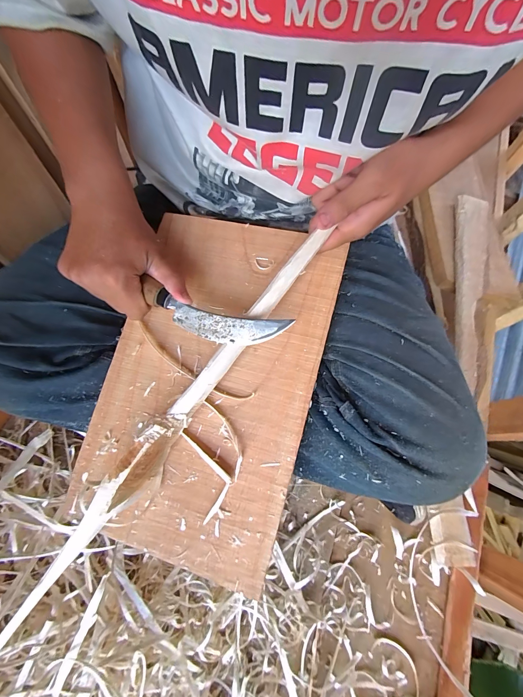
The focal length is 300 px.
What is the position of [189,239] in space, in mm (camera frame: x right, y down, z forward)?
(-77, -117, 322)

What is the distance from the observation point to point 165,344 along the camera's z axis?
0.992 feet

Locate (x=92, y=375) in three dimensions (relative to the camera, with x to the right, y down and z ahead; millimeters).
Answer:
(-172, 27, 304)

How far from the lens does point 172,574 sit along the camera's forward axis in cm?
36.3

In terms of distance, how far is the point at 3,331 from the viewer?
0.28 meters

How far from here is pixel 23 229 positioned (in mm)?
392

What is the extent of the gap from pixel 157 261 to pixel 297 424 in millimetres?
192

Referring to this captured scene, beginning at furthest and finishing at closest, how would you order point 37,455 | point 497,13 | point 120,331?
point 37,455 > point 120,331 > point 497,13

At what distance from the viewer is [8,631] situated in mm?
250

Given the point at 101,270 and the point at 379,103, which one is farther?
the point at 101,270

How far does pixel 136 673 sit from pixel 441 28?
23.73 inches

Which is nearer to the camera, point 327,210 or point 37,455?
point 327,210

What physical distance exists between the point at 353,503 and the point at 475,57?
1.534 feet

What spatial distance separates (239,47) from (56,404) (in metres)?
0.34

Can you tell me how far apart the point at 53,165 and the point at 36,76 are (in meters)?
0.18

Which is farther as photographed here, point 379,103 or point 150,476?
point 150,476

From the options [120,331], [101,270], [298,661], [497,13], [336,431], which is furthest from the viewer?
[298,661]

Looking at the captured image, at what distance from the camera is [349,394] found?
0.27 meters

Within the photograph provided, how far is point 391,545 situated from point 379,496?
20.9 cm

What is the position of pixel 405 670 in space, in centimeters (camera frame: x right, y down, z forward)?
(17.5, 39.0, 36.2)

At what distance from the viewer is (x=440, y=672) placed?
0.36 meters

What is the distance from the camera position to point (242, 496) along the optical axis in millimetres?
263

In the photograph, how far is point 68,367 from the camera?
29.1 cm
